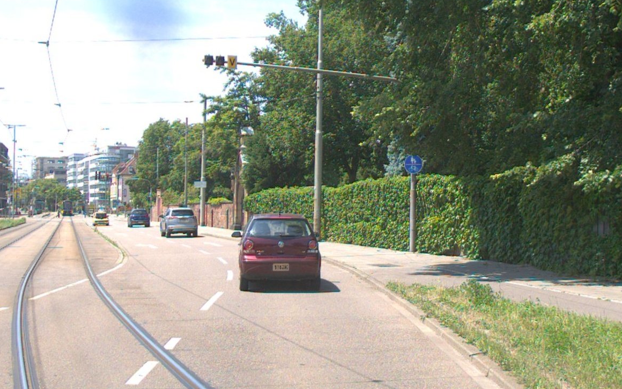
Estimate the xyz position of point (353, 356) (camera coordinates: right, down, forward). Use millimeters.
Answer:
(468, 1719, 9655)

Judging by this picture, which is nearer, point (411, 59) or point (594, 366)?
point (594, 366)

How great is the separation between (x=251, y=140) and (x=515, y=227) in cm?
3376

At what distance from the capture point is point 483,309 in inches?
493

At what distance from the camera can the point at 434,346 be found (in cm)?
1030

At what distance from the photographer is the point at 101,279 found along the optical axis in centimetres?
2045

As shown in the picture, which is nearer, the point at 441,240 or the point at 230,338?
the point at 230,338

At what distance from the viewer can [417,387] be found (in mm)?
7885

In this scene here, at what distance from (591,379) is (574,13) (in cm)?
959

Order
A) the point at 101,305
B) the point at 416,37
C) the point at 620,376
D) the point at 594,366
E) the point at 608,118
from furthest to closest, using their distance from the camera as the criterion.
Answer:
the point at 416,37
the point at 608,118
the point at 101,305
the point at 594,366
the point at 620,376

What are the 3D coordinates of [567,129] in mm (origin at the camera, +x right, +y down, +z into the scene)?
(5031, -1225, 17033)

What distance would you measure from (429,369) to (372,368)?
1.91 ft

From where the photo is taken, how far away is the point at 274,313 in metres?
13.6

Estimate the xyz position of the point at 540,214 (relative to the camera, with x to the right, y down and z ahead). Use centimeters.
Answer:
(542, 46, 2048)

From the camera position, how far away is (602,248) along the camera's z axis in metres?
18.6

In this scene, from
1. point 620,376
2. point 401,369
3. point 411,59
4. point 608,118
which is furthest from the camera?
point 411,59

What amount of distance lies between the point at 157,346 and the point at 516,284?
30.7 feet

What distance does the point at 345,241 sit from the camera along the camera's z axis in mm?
36052

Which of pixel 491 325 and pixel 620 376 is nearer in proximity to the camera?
pixel 620 376

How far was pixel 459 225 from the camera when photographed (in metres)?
25.6

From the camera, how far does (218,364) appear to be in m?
9.11

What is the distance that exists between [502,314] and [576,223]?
307 inches

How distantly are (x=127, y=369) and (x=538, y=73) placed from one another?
1688cm
